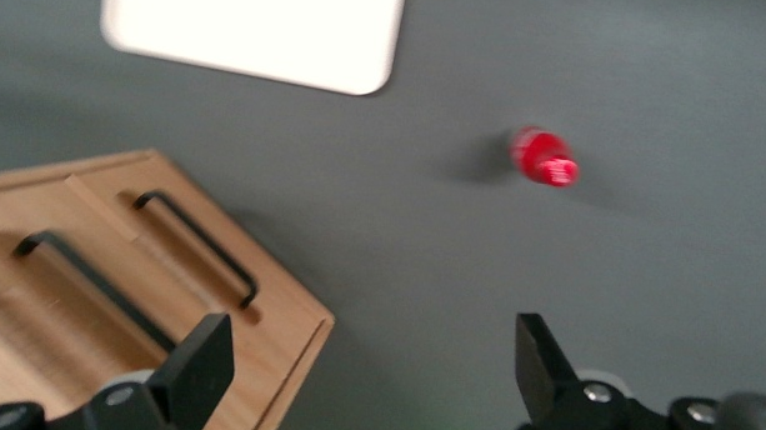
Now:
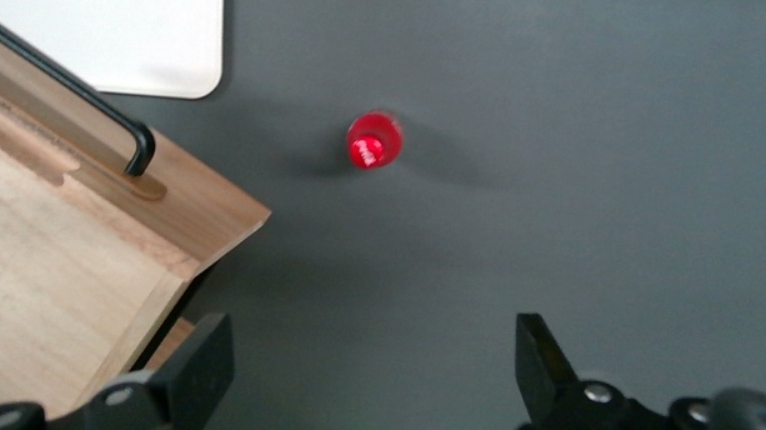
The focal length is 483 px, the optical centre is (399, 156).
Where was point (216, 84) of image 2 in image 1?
[381, 84]
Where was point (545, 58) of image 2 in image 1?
[698, 95]
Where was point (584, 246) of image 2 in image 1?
[708, 279]
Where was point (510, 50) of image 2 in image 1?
[665, 84]
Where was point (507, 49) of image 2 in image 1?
[662, 83]
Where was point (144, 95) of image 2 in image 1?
[311, 87]
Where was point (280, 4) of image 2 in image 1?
[451, 17]
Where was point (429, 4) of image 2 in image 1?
[593, 32]
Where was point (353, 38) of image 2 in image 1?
[515, 56]
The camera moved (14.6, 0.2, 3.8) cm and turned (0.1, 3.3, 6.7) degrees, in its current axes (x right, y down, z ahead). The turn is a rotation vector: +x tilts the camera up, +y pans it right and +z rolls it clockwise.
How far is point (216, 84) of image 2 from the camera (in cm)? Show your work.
Same point in image 1: (381, 84)
Lens distortion: small
With the camera's turn undone = (381, 84) rotated by (-0.1, -3.3, -6.7) degrees = (345, 89)
Shift in x = 345 - 216 = 129 px
Pixels from centre = 345 - 399 = -54 px
Depth = (focal length * move right - pixels from centre * move ahead) / shift = (483 * 14.6 - (-54) * 3.8) / 129 = (7051.8 - (-205.2)) / 129 = 7257 / 129 = 56.3 cm
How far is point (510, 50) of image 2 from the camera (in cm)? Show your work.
Same point in image 1: (665, 84)
Lens distortion: small
With the camera's turn undone = (665, 84) rotated by (-0.1, -3.3, -6.7) degrees = (620, 59)
Shift in x = 620 - 510 = 110 px
Pixels from centre = 620 - 399 = 221 px
Depth = (focal length * move right - pixels from centre * move ahead) / shift = (483 * 14.6 - 221 * 3.8) / 110 = (7051.8 - 839.8) / 110 = 6212 / 110 = 56.5 cm
